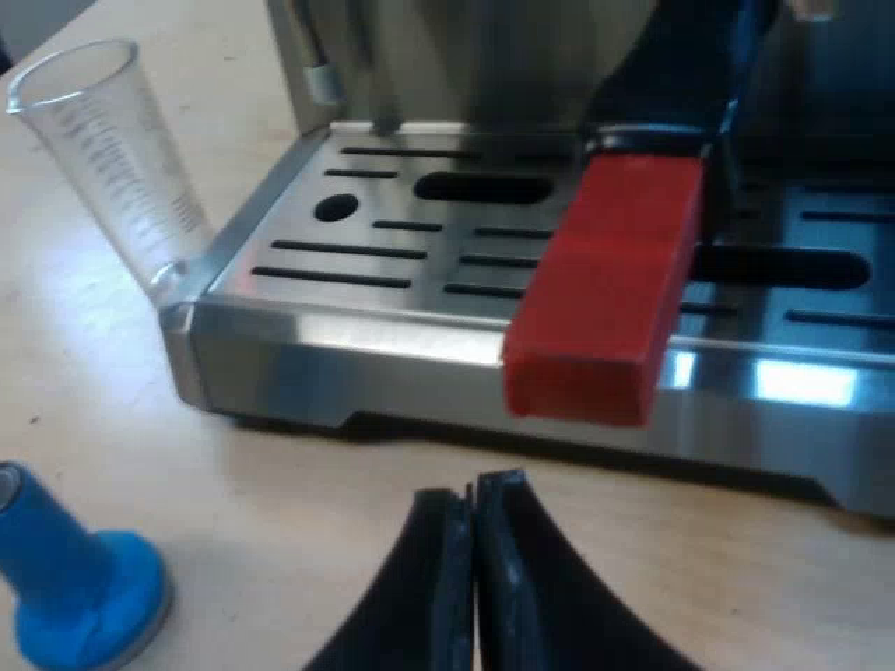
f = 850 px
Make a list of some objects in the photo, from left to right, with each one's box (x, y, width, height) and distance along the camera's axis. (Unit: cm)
- blue tamper: [0, 463, 171, 208], 27.2 cm
- clear measuring cup: [7, 39, 207, 266], 33.2 cm
- silver espresso machine: [159, 0, 736, 517], 30.7 cm
- red block: [502, 155, 201, 271], 11.8 cm

